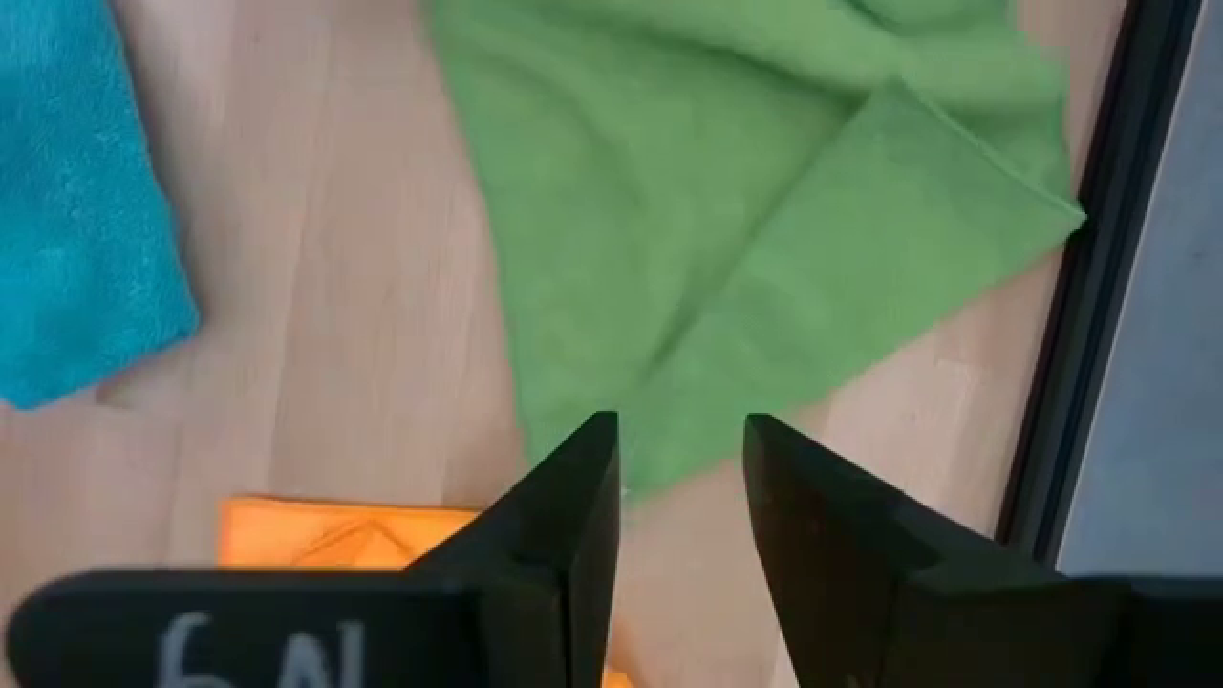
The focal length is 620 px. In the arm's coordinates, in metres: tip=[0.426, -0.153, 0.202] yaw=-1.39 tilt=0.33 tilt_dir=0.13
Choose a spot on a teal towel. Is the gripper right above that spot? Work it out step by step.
Teal towel: at (96, 295)
Where the gripper would land: (626, 373)
Gap right in the picture ≈ -0.246 m
Gap up in the picture ≈ 0.036 m
Picture right, in the arm's axes = (cos(yaw), sin(yaw)) = (cos(-1.39), sin(-1.39)) = (0.180, -0.984)
Picture up, in the arm's axes = (-sin(yaw), cos(yaw)) = (0.984, 0.180)
Move = gap right · picture right + gap up · picture up = -0.246 · (0.180, -0.984) + 0.036 · (0.984, 0.180) = (-0.009, 0.249) m
Target = tip + move = (0.426, -0.153) + (-0.009, 0.249) = (0.417, 0.096) m
Length of the move = √((-0.009)² + 0.249²) = 0.249 m
Lined up (within 0.02 m)? 0.249 ≥ 0.02, so no
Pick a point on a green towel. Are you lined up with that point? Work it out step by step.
Green towel: at (774, 171)
Where the gripper would land: (626, 373)
Gap right in the picture ≈ 0.071 m
Gap up in the picture ≈ 0.099 m
Picture right, in the arm's axes = (cos(yaw), sin(yaw)) = (cos(-1.39), sin(-1.39)) = (0.180, -0.984)
Picture up, in the arm's axes = (-sin(yaw), cos(yaw)) = (0.984, 0.180)
Move = gap right · picture right + gap up · picture up = 0.071 · (0.180, -0.984) + 0.099 · (0.984, 0.180) = (0.110, -0.052) m
Target = tip + move = (0.426, -0.153) + (0.110, -0.052) = (0.536, -0.205) m
Length of the move = √(0.110² + (-0.052)²) = 0.122 m
Lined up (within 0.02 m)? 0.122 ≥ 0.02, so no
